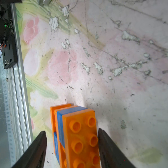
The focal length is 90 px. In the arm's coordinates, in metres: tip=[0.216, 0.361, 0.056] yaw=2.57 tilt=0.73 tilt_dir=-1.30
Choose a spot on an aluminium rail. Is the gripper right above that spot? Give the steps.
Aluminium rail: pixel (21, 95)
Where the gripper would land: (71, 136)
Error right in the image ≈ -0.199 m
Error up in the image ≈ 0.016 m
Image right, in the arm's axes = (cos(yaw), sin(yaw)) = (cos(2.57), sin(2.57)) = (-0.841, 0.541)
Image up, in the arm's axes = (-sin(yaw), cos(yaw)) = (-0.541, -0.841)
Move = error right · image right + error up · image up = -0.199 · (-0.841, 0.541) + 0.016 · (-0.541, -0.841) = (0.159, -0.121) m
Target = tip + move = (0.216, 0.361) + (0.159, -0.121) = (0.375, 0.240) m
Length of the move = √(0.159² + (-0.121)²) = 0.200 m
Lined up (within 0.02 m)? 0.200 ≥ 0.02, so no
